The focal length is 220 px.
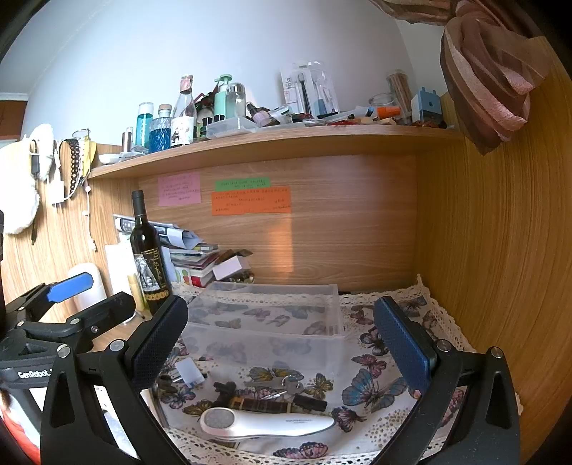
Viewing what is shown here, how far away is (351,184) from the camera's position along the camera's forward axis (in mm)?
482

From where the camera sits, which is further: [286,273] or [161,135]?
[286,273]

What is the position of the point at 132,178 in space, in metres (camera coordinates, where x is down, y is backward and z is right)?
(-0.174, -0.534, -0.440)

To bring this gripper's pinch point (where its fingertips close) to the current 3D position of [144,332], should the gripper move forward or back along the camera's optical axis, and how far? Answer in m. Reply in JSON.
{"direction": "back", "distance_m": 0.059}

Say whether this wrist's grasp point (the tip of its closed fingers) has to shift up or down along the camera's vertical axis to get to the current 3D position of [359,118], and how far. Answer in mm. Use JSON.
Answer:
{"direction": "up", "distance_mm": 203}

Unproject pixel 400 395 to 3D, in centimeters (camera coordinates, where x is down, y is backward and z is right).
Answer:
(20.4, -19.8, 15.5)

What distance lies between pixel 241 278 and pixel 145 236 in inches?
9.63

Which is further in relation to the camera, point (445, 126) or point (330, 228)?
point (330, 228)

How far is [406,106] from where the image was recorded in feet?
1.123

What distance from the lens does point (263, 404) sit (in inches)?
8.42

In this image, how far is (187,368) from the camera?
0.247m

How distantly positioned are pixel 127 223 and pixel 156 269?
15.9 centimetres

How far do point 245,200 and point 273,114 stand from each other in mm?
285

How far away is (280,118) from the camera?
0.901 feet

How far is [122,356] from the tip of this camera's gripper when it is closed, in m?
0.094

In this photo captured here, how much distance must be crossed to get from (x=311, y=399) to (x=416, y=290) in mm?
339

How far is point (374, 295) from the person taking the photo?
45.7 cm

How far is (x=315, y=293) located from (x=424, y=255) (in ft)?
0.871

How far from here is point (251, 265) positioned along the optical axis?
56.5 cm

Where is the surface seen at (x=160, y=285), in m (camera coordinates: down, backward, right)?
(0.105, -0.422, -0.261)

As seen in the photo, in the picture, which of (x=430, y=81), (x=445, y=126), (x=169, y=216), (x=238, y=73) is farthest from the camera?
(x=169, y=216)

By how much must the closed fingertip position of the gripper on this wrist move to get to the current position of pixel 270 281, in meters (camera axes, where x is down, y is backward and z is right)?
(0.078, -0.436, -0.027)

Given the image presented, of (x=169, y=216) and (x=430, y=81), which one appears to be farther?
(x=169, y=216)

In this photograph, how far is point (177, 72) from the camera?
48.2 cm

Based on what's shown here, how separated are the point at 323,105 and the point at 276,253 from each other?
1.214 ft

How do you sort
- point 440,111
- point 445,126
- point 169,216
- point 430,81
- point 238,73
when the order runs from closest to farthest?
point 445,126, point 440,111, point 430,81, point 238,73, point 169,216

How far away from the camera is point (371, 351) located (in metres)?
0.301
